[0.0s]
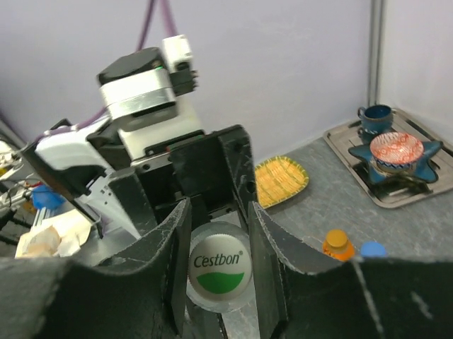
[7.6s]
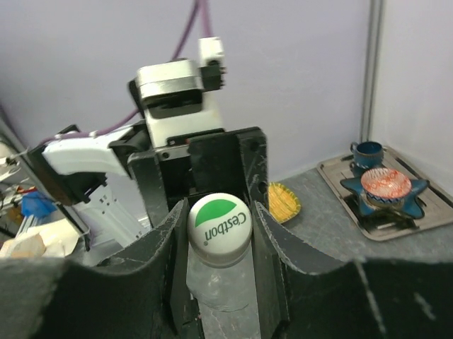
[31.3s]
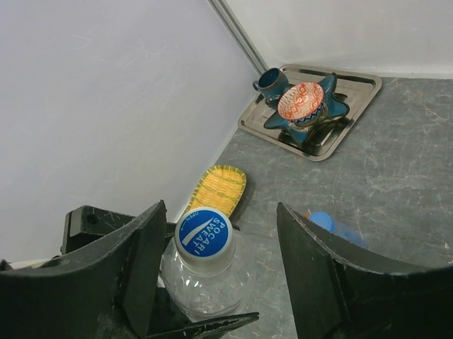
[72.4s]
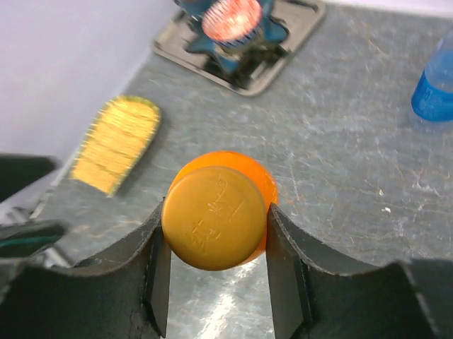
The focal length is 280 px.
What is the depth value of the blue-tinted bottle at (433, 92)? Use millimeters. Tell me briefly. Around 327 mm.
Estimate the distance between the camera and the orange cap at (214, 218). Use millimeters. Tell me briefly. Roughly 106 mm.
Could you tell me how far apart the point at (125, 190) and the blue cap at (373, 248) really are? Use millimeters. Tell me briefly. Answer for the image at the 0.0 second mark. Approximately 349 mm.
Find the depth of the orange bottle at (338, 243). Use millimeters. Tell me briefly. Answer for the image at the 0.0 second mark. 512 mm or so.
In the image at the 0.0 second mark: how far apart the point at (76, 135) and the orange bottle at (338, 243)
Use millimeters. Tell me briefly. Around 473 mm, point to point.
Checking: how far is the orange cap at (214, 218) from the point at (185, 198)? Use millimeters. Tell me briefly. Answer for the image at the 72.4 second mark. Close to 14 mm.
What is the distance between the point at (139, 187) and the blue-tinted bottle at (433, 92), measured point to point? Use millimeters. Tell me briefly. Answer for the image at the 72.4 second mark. The distance is about 483 mm.
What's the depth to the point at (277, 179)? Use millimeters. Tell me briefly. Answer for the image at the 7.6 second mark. It's 933 mm away.
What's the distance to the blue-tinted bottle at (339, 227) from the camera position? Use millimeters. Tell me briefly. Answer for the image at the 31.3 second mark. About 351 mm.
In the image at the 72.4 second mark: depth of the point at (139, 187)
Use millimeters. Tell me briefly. It's 539 mm away.
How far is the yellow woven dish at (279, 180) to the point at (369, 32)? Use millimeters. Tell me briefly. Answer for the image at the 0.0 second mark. I get 511 mm.
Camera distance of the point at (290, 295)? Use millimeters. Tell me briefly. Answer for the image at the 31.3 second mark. The point at (290, 295) sits about 118 mm away.
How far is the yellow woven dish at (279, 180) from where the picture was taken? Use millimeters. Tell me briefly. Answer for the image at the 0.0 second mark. 814 mm.
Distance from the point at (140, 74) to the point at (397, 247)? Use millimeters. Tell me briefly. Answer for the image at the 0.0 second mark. Somewhere around 637 mm.
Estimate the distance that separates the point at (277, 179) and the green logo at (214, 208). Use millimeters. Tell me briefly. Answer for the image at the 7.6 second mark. 820 mm
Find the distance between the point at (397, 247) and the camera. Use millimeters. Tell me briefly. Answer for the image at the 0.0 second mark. Estimated at 588 mm.
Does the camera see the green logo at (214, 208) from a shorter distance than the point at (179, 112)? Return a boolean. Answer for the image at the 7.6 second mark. true
